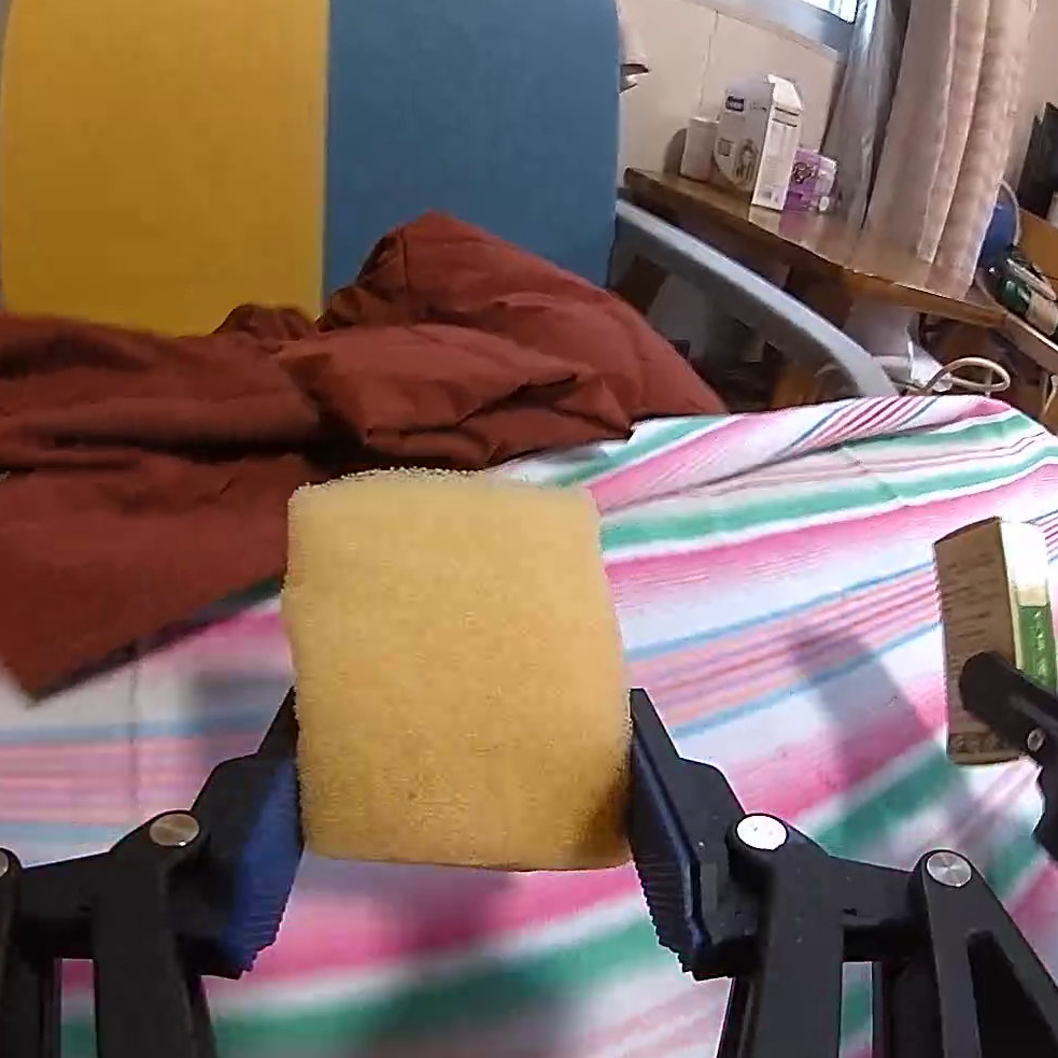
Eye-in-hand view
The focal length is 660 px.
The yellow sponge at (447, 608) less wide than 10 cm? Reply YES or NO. YES
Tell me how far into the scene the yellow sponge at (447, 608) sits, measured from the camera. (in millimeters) 103 mm
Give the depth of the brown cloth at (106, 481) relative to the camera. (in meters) 0.174 m
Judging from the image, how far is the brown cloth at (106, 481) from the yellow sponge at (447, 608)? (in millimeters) 128 mm
